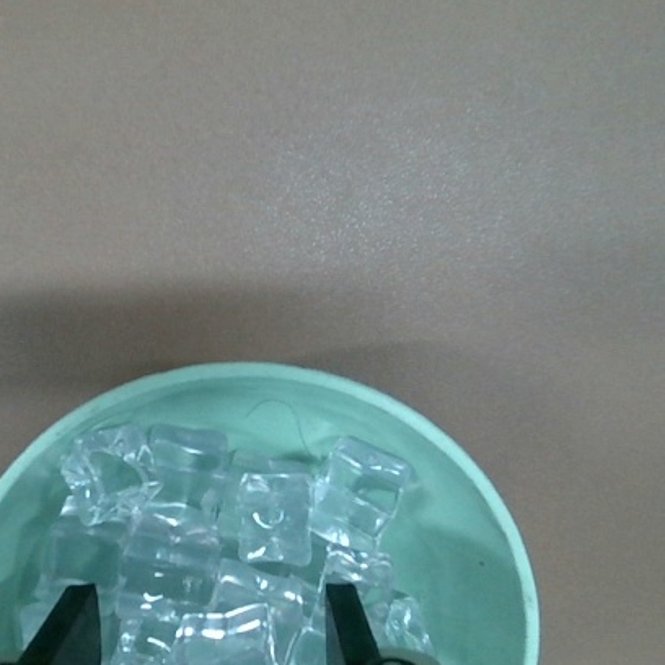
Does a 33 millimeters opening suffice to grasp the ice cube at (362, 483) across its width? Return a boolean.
True

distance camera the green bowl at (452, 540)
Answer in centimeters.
16.5 centimeters.

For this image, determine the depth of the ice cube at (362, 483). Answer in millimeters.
173 millimeters.

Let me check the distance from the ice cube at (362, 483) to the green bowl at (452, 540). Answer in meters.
0.027 meters.

